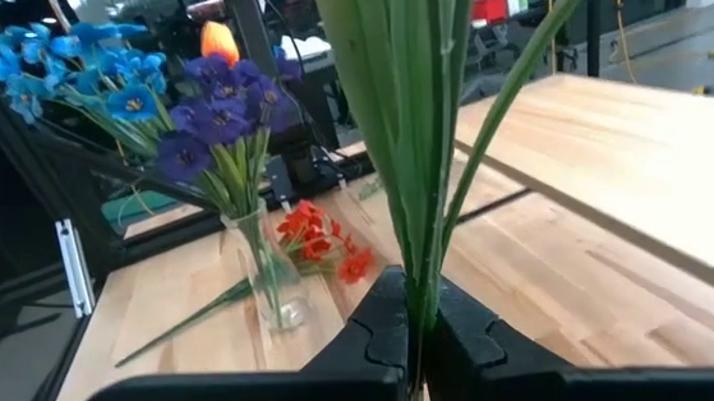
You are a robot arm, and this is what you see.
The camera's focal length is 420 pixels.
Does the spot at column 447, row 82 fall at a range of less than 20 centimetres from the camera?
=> yes
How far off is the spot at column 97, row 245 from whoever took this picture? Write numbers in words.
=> sixty-eight centimetres
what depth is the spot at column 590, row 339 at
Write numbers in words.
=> thirty-four centimetres
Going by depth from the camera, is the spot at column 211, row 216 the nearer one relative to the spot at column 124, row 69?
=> no
